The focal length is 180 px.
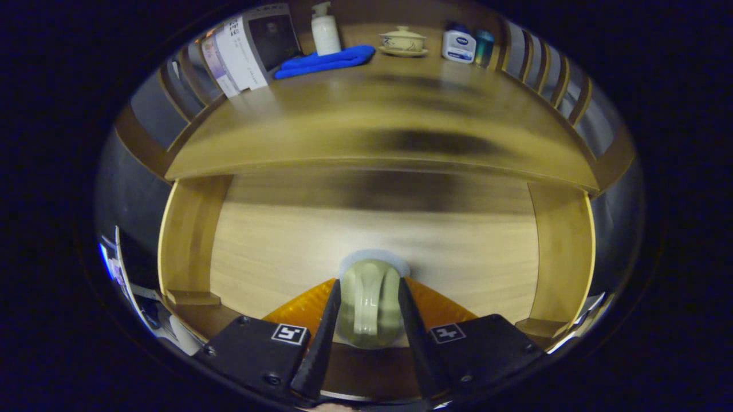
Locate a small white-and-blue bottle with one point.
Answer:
[458, 44]

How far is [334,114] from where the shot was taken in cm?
12.2

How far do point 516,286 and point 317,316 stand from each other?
0.752 ft

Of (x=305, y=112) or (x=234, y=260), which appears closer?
(x=305, y=112)

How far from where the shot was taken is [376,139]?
107mm

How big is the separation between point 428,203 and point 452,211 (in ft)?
0.102

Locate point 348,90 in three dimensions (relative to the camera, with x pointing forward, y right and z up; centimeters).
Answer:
(13.9, -2.2, 12.9)

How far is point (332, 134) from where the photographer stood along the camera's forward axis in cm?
11.2

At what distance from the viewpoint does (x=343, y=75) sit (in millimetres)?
159

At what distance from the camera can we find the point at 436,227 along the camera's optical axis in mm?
197

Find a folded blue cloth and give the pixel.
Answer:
(326, 60)

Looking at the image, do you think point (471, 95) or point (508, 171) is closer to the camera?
point (508, 171)

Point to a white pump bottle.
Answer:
(325, 28)

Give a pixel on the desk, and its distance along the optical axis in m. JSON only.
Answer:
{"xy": [372, 120], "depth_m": 0.116}

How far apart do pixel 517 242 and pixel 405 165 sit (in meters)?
0.202

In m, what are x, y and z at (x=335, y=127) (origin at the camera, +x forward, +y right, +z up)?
(0.114, -0.025, 0.064)

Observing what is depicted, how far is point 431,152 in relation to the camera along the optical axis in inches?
3.98

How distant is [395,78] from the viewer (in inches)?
5.91

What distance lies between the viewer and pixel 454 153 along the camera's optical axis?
100mm

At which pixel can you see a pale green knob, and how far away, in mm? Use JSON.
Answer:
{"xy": [369, 303], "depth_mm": 111}

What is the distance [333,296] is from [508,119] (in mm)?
230

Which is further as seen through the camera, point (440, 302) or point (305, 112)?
point (305, 112)

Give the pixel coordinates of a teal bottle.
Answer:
(484, 47)
